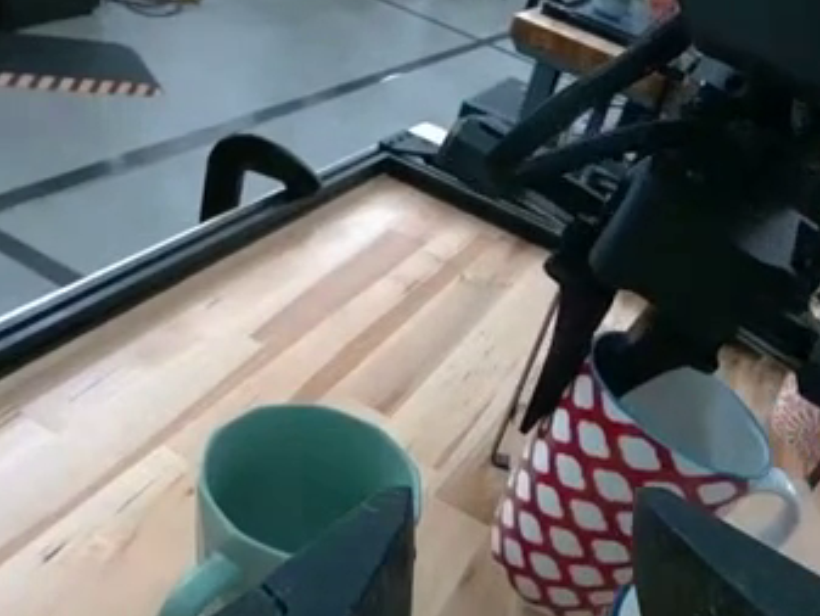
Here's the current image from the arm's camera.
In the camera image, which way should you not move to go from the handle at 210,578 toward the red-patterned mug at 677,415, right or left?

left

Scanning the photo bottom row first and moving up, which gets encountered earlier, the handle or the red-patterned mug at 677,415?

the handle

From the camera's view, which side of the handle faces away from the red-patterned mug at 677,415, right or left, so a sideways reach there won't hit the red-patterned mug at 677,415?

left

